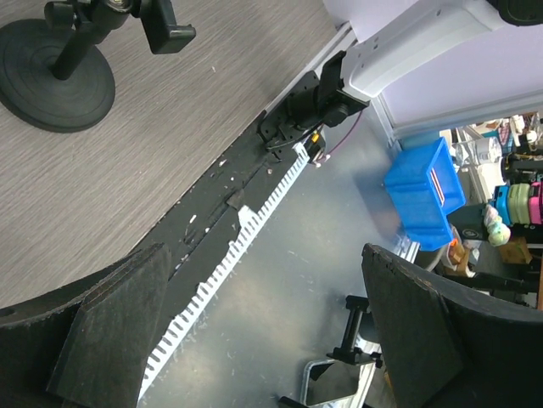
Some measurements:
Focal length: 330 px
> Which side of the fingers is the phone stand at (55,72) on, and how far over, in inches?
left 8.1 in
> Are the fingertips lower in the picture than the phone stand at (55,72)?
yes
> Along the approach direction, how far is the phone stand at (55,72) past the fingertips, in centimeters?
22.5 cm
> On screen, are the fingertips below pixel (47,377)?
no
